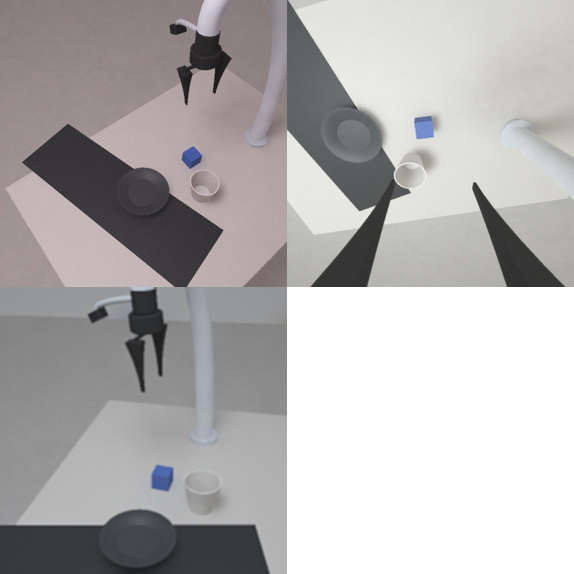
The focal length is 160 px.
The estimated depth of the cube near (424, 127) from the camera is 41.0 centimeters.
The scene depth at point (468, 167) is 52.9 centimeters.
The plate near (351, 135) lies at roughly 45.4 centimeters from the camera.
